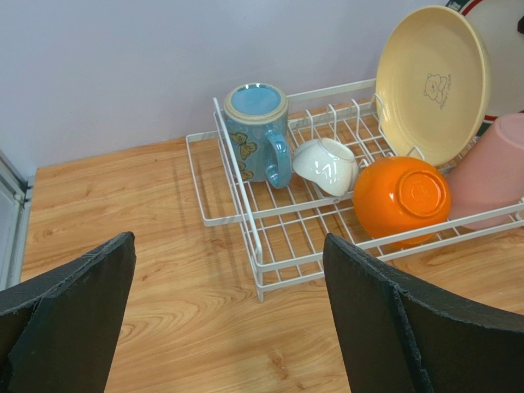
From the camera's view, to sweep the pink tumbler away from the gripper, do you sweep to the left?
No
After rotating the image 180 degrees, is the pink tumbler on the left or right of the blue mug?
Left
